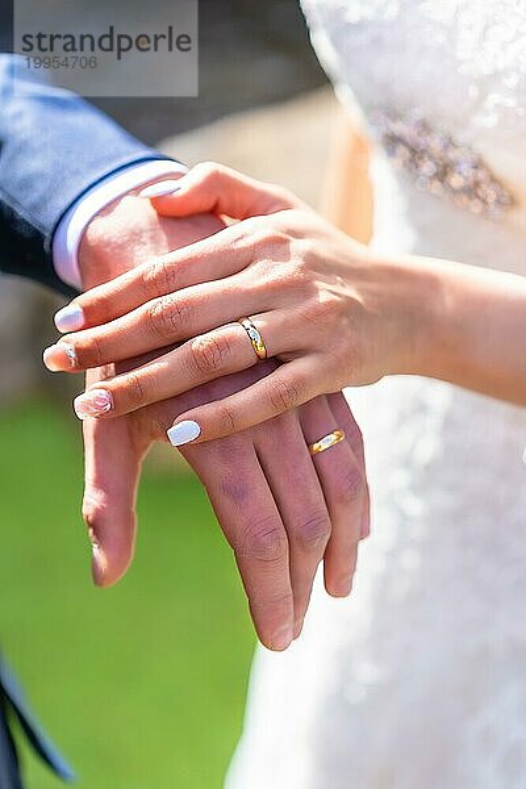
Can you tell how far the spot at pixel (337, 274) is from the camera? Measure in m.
0.754
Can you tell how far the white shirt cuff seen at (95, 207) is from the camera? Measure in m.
0.797
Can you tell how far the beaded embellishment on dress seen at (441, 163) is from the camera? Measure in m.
0.856
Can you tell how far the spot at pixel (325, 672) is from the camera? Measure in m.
0.973
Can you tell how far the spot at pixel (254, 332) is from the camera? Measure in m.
0.729
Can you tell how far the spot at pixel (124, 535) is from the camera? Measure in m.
0.759
